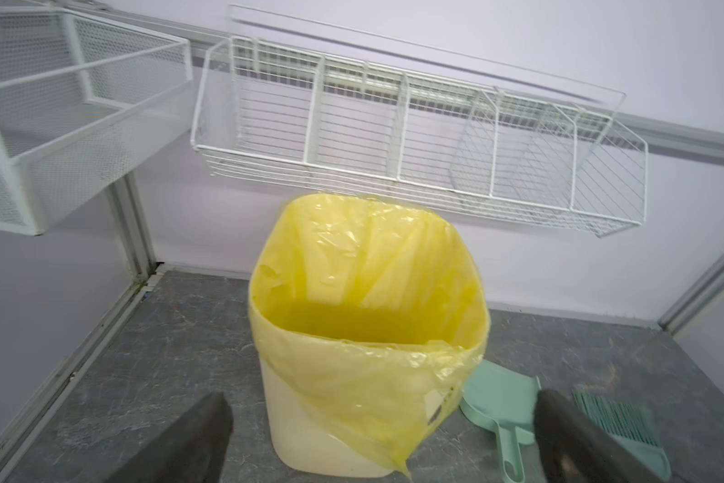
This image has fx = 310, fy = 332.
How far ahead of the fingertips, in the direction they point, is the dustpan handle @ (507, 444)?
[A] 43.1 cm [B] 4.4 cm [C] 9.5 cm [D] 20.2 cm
[D]
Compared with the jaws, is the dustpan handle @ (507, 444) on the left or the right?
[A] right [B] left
[A]
